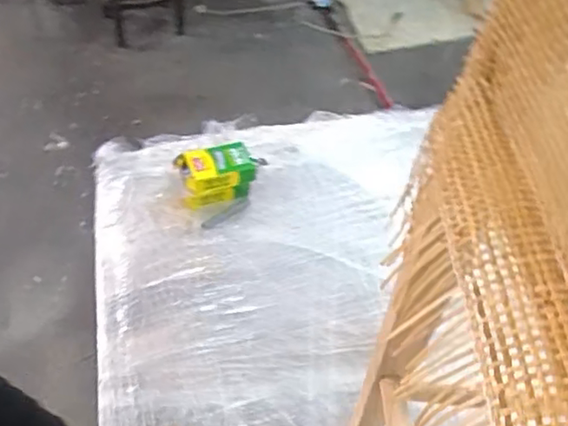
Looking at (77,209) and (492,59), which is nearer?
(492,59)

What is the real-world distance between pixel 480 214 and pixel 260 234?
759 mm

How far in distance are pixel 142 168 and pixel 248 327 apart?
15.99 inches

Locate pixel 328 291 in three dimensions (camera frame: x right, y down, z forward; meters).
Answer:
(0.067, 0.124, 0.980)

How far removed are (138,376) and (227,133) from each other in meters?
0.57

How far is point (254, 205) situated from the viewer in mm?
1102

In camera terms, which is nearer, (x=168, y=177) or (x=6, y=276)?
(x=168, y=177)

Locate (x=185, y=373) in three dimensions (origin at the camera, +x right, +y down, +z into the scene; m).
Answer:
(-0.140, 0.226, 0.856)

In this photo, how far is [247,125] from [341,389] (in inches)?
24.21

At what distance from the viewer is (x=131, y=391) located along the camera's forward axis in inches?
32.88

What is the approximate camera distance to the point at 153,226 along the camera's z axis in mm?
1062

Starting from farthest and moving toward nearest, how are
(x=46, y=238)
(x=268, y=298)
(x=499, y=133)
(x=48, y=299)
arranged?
(x=46, y=238)
(x=48, y=299)
(x=268, y=298)
(x=499, y=133)

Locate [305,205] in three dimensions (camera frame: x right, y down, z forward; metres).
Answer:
(0.035, -0.013, 1.106)

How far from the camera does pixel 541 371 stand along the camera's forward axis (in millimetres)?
252

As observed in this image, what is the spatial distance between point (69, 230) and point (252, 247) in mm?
1266

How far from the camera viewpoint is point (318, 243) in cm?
104.7

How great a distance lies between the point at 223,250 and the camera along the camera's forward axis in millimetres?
1026

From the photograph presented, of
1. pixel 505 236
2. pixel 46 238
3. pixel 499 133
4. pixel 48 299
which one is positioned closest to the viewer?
pixel 505 236

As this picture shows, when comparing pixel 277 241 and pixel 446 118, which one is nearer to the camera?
pixel 446 118

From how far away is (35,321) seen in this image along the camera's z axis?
188.7 cm

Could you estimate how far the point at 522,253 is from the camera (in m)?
0.29

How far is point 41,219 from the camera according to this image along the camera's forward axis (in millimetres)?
2198

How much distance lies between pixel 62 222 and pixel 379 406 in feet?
5.74
